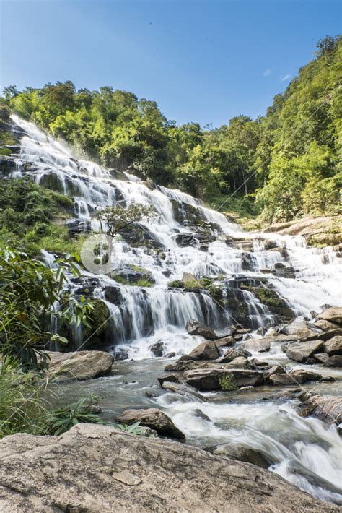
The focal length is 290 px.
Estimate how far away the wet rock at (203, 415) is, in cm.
419.5
